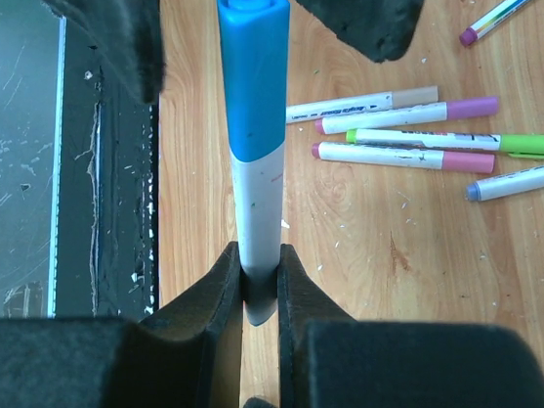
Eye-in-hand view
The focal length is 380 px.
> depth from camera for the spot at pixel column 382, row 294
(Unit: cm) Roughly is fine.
26
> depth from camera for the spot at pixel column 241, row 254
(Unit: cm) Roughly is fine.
11
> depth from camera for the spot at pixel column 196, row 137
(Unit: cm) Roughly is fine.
34
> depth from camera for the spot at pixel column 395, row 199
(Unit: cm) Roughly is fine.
27
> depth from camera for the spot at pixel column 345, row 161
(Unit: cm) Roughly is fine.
28
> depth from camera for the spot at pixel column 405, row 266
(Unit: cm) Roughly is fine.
26
